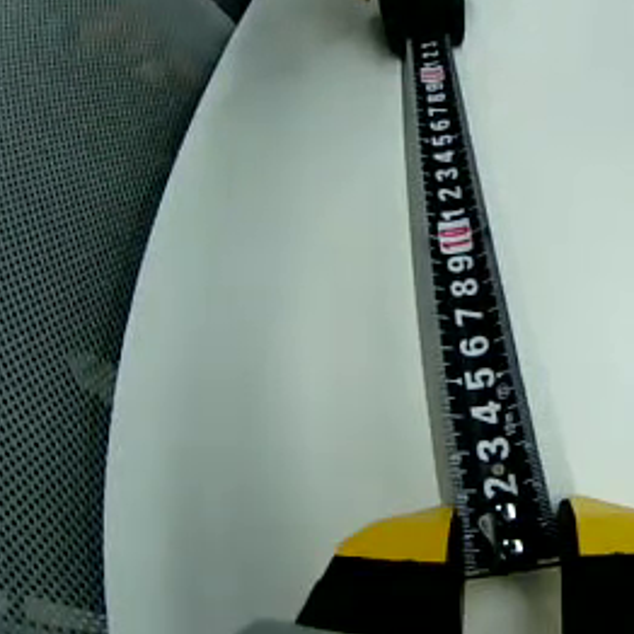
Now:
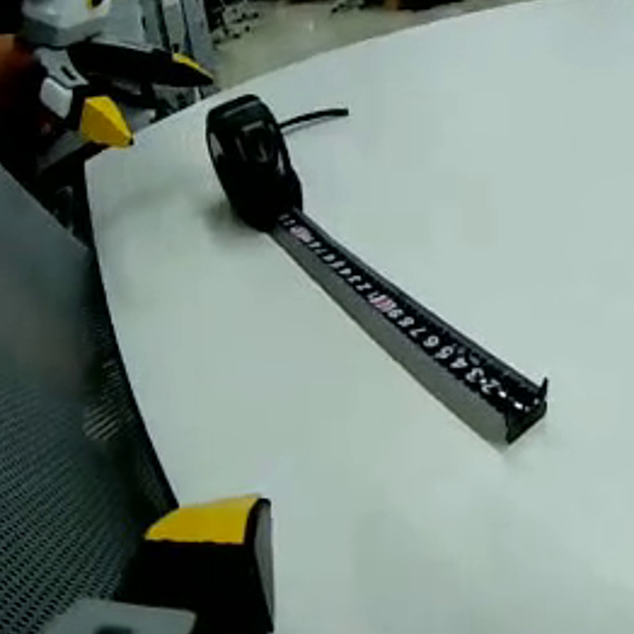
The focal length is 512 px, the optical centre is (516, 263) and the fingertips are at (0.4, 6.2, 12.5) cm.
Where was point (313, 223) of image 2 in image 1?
[453, 66]
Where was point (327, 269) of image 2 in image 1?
[421, 144]
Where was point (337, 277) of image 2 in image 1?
[424, 161]
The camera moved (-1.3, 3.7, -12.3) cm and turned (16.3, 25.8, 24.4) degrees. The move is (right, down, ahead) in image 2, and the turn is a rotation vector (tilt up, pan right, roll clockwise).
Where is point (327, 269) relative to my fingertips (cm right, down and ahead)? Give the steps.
Same point in image 1: (421, 144)
Lens distortion: small
Corrected for the turn = (421, 144) rotated by (-16.3, -25.8, -24.4) degrees = (130, 397)
Shift in x = 130 - 327 = -197 px
Pixels from centre = 130 - 516 = -386 px
Depth = (focal length * move right - pixels from centre * move ahead) / shift = (512 * (-1.3) - (-386) * (-12.3)) / (-197) = (-665.6 - 4747.8) / (-197) = -5413.4 / (-197) = 27.5 cm
Right of the camera: about -10.6 cm
Down from the camera: about 0.4 cm
From the fingertips = (right, down, depth) - fingertips = (-10.6, 0.4, 27.5) - (0.4, 6.2, 12.5) = (-11.0, -5.8, 15.0) cm
Would the fingertips close on that exact spot? no
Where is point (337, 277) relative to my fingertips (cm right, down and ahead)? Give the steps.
Same point in image 1: (424, 161)
Lens distortion: small
Corrected for the turn = (424, 161) rotated by (-16.3, -25.8, -24.4) degrees = (141, 415)
Shift in x = 141 - 337 = -196 px
Pixels from centre = 141 - 516 = -375 px
Depth = (focal length * move right - pixels from centre * move ahead) / shift = (512 * (-1.3) - (-375) * (-12.3)) / (-196) = (-665.6 - 4612.5) / (-196) = -5278.1 / (-196) = 26.9 cm
Right of the camera: about -9.8 cm
Down from the camera: about 0.7 cm
From the fingertips = (right, down, depth) - fingertips = (-9.8, 0.7, 26.9) - (0.4, 6.2, 12.5) = (-10.2, -5.5, 14.4) cm
Would the fingertips close on that exact spot? no
